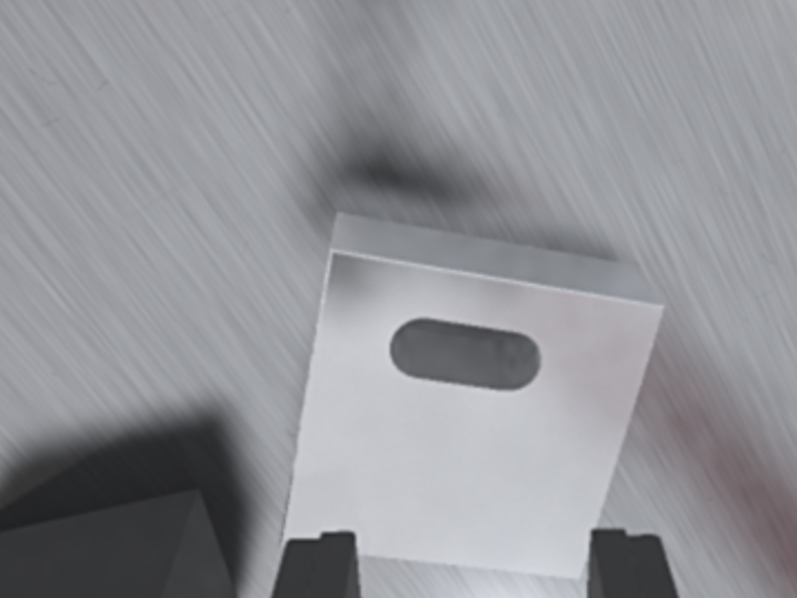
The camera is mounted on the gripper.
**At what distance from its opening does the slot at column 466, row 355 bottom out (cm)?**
3.4

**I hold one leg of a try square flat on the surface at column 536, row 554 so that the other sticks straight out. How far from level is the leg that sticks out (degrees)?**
90

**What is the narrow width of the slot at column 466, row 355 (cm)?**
1.8

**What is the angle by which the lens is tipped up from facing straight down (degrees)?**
22

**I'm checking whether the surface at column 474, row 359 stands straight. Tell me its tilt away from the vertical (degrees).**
0

